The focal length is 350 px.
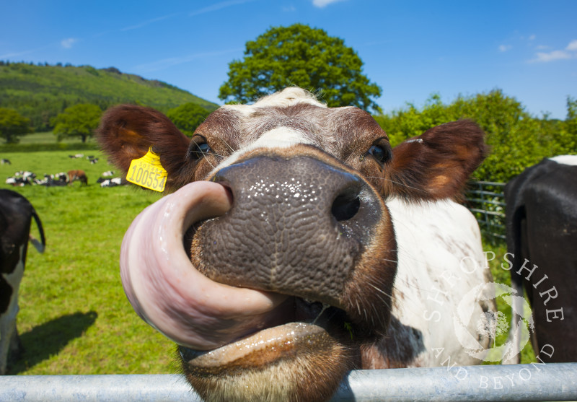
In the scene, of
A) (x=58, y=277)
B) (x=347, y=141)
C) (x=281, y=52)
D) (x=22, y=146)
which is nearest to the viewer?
(x=347, y=141)

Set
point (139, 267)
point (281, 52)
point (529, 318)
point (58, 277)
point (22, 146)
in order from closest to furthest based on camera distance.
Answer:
point (139, 267) < point (529, 318) < point (58, 277) < point (281, 52) < point (22, 146)

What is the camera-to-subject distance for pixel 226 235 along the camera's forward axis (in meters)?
1.16

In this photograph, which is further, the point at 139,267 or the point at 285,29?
the point at 285,29

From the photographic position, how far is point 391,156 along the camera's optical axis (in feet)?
8.57

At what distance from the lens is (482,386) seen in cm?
113

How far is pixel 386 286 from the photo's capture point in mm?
1337

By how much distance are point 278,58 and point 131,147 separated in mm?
27734

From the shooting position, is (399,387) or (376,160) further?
(376,160)

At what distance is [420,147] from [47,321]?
7.53m

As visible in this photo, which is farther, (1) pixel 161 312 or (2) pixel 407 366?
(2) pixel 407 366

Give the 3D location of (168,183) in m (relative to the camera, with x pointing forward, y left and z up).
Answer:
(3.06, 1.06, 0.15)

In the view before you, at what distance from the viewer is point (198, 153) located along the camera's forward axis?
2.59 m

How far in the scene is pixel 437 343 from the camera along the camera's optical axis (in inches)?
115

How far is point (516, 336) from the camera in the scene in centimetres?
440

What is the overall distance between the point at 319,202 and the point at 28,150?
276 ft

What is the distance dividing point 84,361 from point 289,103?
551 cm

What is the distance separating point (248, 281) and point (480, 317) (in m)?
3.59

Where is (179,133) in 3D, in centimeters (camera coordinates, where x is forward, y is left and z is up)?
(308, 97, 60)

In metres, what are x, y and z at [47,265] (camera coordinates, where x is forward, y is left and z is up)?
(9.68, 6.75, -1.80)

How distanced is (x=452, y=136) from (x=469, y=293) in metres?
1.77

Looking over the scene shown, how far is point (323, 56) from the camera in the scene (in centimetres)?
2792

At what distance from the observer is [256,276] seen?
113 centimetres
